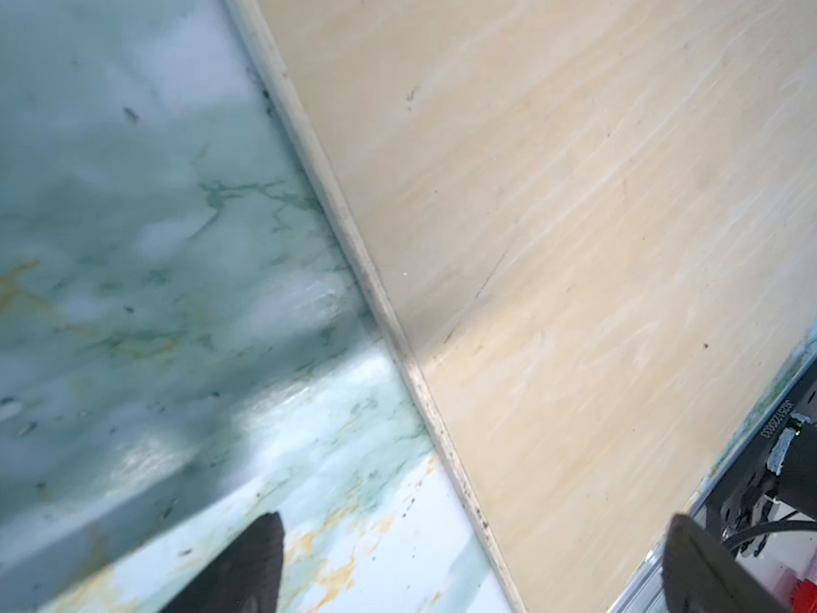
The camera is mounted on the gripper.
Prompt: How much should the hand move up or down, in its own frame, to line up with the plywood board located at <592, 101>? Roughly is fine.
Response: The up/down move of the end effector in its own frame that lines it up with the plywood board located at <592, 101> is 7 centimeters up.

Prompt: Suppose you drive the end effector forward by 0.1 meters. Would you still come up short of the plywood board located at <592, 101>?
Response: No.

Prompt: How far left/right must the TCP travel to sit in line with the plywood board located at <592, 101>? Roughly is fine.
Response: Roughly 4 centimeters to the right for the plywood board located at <592, 101>.

